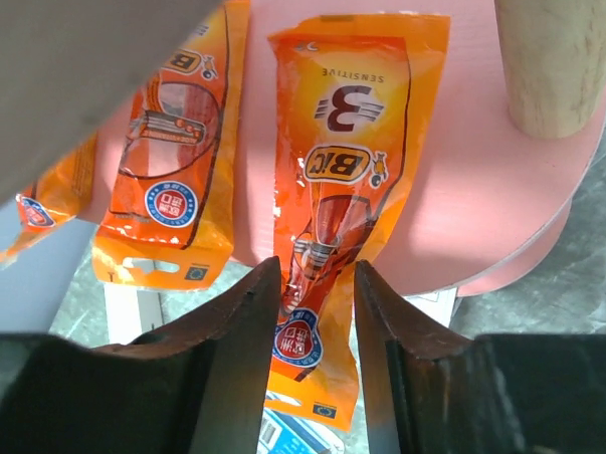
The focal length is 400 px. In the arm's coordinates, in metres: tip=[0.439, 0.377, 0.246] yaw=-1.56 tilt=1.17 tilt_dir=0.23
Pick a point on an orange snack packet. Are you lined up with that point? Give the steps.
Orange snack packet: pixel (358, 76)
Going straight down, the gripper lands at: (314, 268)
Error right in the picture ≈ 0.021 m
Error up in the picture ≈ 0.074 m
Picture right, in the arm's axes = (cos(yaw), sin(yaw)) = (cos(-1.56), sin(-1.56)) = (0.011, -1.000)
Picture up, in the arm's axes = (-sin(yaw), cos(yaw)) = (1.000, 0.011)
Move = error right * picture right + error up * picture up = 0.021 * (0.011, -1.000) + 0.074 * (1.000, 0.011) = (0.074, -0.020) m
New position = tip + move = (0.439, 0.377) + (0.074, -0.020) = (0.513, 0.357) m
Distance to move = sqrt(0.074^2 + (-0.020)^2) = 0.077 m
Lined up (within 0.02 m)? 0.077 >= 0.02, so no
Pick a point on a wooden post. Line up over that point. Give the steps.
Wooden post: pixel (559, 26)
Going straight down, the gripper lands at: (314, 268)
Error right in the picture ≈ 0.087 m
Error up in the picture ≈ 0.047 m
Picture right, in the arm's axes = (cos(yaw), sin(yaw)) = (cos(-1.56), sin(-1.56)) = (0.011, -1.000)
Picture up, in the arm's axes = (-sin(yaw), cos(yaw)) = (1.000, 0.011)
Move = error right * picture right + error up * picture up = 0.087 * (0.011, -1.000) + 0.047 * (1.000, 0.011) = (0.048, -0.086) m
New position = tip + move = (0.439, 0.377) + (0.048, -0.086) = (0.487, 0.291) m
Distance to move = sqrt(0.048^2 + (-0.086)^2) = 0.098 m
Lined up to begin with (within 0.02 m)? 0.098 >= 0.02, so no
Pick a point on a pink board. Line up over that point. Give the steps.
Pink board: pixel (494, 187)
Going straight down, the gripper lands at: (314, 268)
Error right in the picture ≈ 0.063 m
Error up in the picture ≈ 0.032 m
Picture right, in the arm's axes = (cos(yaw), sin(yaw)) = (cos(-1.56), sin(-1.56)) = (0.011, -1.000)
Picture up, in the arm's axes = (-sin(yaw), cos(yaw)) = (1.000, 0.011)
Move = error right * picture right + error up * picture up = 0.063 * (0.011, -1.000) + 0.032 * (1.000, 0.011) = (0.033, -0.063) m
New position = tip + move = (0.439, 0.377) + (0.033, -0.063) = (0.472, 0.314) m
Distance to move = sqrt(0.033^2 + (-0.063)^2) = 0.071 m
Lined up to begin with (within 0.02 m)? 0.071 >= 0.02, so no
